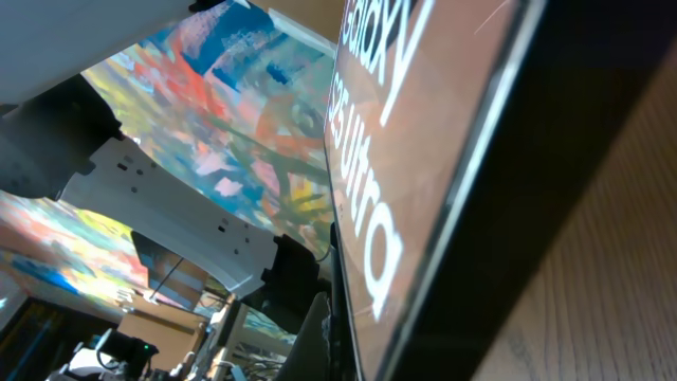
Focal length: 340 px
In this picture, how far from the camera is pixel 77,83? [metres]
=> About 0.296m
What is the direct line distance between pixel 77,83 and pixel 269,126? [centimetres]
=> About 74.5cm
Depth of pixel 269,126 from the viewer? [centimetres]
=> About 103.5cm
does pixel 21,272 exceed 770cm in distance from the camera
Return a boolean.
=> False
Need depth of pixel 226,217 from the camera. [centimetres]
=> About 35.8cm
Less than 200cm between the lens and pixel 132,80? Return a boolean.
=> True
